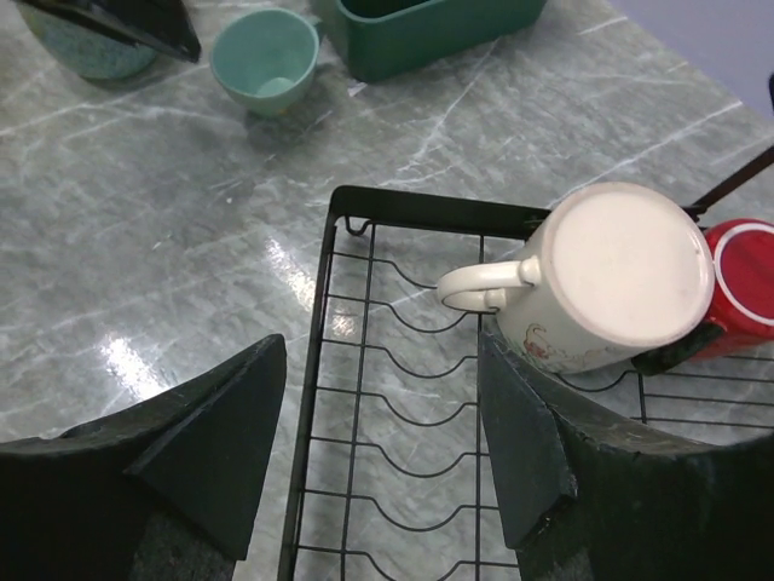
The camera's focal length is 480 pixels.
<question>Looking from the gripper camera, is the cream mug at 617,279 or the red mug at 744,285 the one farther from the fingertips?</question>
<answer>The red mug</answer>
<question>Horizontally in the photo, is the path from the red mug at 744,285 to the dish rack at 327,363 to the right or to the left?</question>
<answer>Left</answer>
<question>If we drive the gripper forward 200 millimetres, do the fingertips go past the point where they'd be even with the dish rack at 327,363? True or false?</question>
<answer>True</answer>
